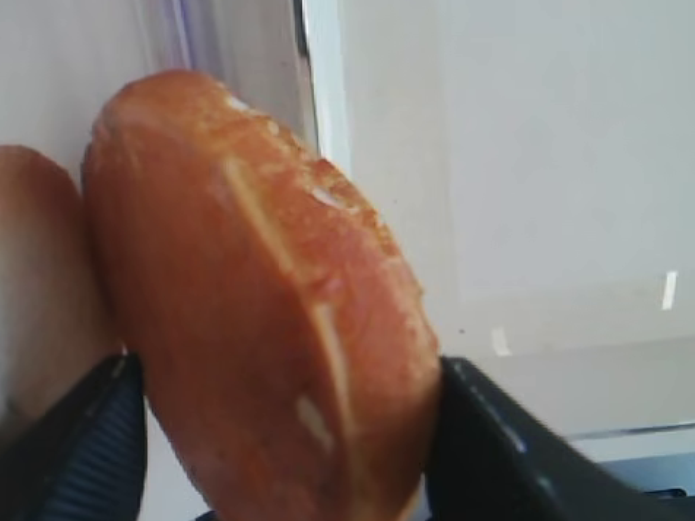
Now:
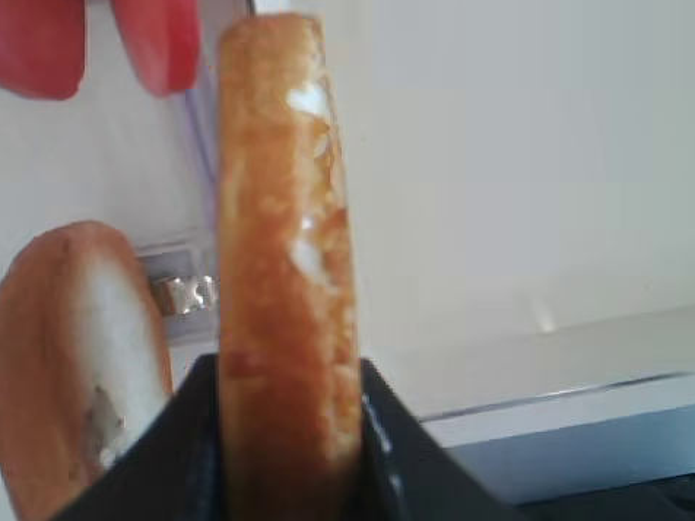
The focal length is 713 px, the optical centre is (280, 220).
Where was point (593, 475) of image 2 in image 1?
hidden
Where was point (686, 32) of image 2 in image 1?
out of view
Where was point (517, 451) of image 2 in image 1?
hidden
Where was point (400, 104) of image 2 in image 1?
[466, 30]
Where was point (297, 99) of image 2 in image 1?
moved
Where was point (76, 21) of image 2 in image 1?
out of view
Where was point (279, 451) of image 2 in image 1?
moved
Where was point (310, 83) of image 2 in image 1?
moved
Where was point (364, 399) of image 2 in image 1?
on the gripper
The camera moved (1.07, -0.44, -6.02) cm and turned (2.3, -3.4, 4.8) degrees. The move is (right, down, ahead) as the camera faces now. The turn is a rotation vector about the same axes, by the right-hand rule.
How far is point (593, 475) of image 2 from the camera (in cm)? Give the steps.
Same point in image 1: hidden, so can't triangulate
Estimated depth ≈ 53.6 cm
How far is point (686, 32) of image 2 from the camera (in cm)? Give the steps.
Same point in image 1: out of view, so can't triangulate
Estimated depth ≈ 21.1 cm
